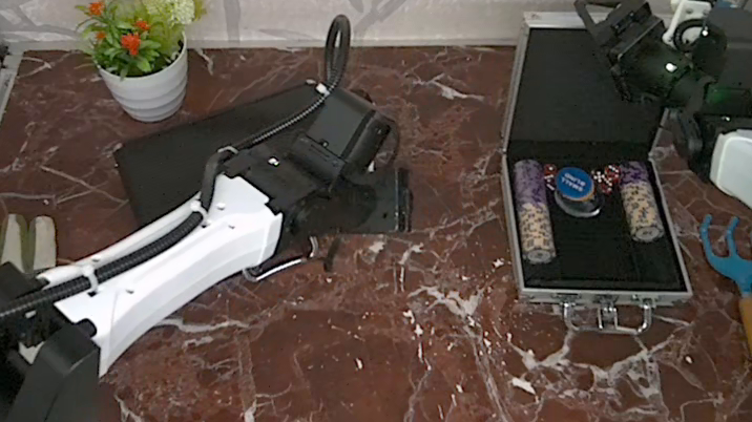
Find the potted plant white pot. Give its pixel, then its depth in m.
(138, 41), 1.029 m
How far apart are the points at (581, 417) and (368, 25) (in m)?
0.65
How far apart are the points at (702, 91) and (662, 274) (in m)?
0.30
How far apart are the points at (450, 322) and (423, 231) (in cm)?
12.8
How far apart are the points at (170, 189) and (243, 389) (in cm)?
27.8
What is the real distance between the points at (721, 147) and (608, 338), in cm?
32.3
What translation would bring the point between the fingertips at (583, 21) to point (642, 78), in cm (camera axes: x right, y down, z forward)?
3.5, 7.3, -9.1
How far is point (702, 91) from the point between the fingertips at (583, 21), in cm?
20.3
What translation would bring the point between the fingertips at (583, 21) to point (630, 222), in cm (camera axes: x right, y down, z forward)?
8.0, 25.1, 5.7
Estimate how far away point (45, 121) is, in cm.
114.6
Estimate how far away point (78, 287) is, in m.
0.49
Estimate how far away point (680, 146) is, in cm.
76.2
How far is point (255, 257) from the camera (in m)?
0.59
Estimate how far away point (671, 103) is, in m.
0.82
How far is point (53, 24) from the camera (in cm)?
123.9
